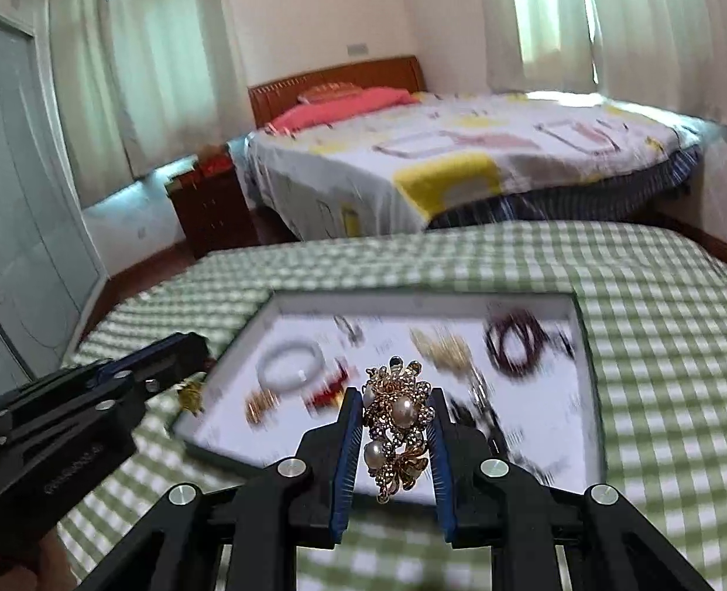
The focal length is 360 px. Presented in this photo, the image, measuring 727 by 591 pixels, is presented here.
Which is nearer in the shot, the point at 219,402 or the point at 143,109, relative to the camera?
the point at 219,402

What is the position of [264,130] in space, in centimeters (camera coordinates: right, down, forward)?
(-67.3, -109.6, 217.7)

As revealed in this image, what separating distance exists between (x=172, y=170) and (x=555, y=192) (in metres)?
2.39

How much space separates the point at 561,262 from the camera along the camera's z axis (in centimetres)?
40.8

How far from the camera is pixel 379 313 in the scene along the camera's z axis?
38.0 cm

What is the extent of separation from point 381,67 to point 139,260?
7.732 feet

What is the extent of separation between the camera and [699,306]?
0.27 metres

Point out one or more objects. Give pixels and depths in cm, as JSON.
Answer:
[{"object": "tray", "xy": [585, 402], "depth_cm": 22.1}]

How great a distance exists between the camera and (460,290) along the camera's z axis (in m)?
0.34

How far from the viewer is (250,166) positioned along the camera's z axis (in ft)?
7.22

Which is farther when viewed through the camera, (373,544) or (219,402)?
(219,402)

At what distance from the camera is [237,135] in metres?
2.19

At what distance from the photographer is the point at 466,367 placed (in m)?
0.30

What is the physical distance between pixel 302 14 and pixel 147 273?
220.8 cm

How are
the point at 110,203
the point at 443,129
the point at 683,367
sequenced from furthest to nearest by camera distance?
1. the point at 110,203
2. the point at 443,129
3. the point at 683,367

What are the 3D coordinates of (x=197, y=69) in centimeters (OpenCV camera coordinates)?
(-115.7, -152.8, 191.4)

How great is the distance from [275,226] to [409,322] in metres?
2.08

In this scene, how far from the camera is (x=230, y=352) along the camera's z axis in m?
0.35
